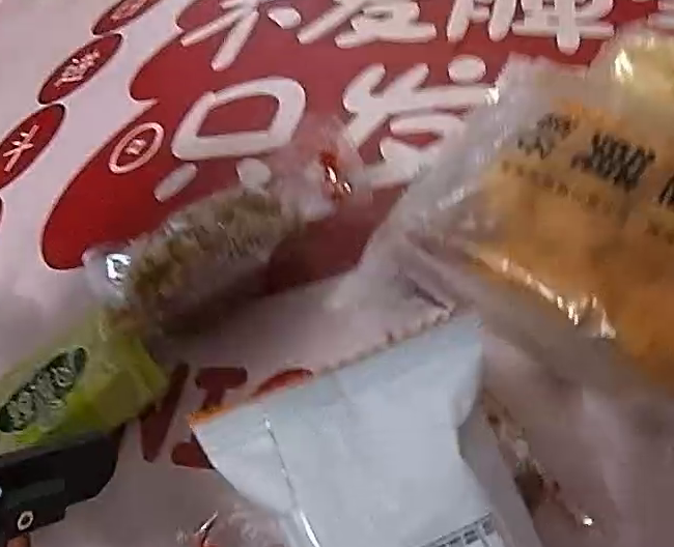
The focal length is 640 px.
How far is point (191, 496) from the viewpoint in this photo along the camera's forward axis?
0.162 m

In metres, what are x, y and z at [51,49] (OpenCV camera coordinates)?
(-0.202, -0.168, 0.395)

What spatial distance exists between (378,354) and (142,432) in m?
0.102

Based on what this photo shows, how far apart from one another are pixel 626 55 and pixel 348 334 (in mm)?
127

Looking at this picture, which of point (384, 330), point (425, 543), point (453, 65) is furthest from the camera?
point (453, 65)

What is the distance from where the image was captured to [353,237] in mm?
200

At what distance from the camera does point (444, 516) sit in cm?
9.3

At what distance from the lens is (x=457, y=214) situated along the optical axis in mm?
143

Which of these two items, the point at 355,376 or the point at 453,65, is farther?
the point at 453,65

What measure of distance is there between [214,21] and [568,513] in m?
0.306

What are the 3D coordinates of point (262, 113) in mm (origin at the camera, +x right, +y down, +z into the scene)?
(-32, -67, 256)

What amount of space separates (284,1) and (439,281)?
242 mm

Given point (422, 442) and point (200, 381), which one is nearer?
point (422, 442)

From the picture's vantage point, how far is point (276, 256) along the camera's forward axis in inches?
6.90

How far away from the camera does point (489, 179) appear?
0.144m

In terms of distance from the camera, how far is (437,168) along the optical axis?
15.8cm

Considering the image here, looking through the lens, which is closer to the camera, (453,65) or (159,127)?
(453,65)

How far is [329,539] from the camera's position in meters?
0.095

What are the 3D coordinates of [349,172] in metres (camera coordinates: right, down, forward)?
(0.003, -0.035, 0.219)

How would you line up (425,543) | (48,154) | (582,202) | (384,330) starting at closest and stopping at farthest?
(425,543) → (582,202) → (384,330) → (48,154)

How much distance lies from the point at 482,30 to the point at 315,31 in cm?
7.8

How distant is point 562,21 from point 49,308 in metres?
0.236

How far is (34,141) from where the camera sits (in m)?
0.312
